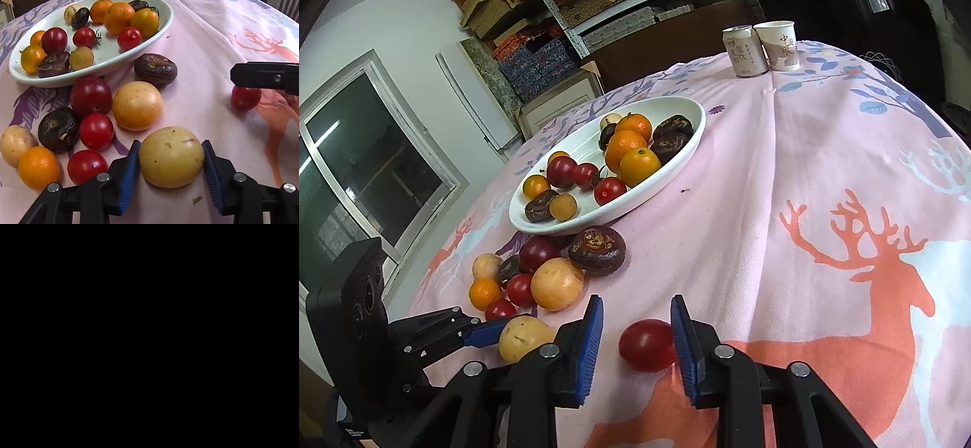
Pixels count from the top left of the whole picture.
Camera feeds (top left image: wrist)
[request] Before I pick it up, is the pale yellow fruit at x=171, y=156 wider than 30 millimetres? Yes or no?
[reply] Yes
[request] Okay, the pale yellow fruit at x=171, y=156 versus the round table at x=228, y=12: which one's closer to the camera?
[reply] The pale yellow fruit
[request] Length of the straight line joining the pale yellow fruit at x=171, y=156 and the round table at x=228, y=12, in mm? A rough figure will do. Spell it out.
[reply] Two hundred ninety-five millimetres
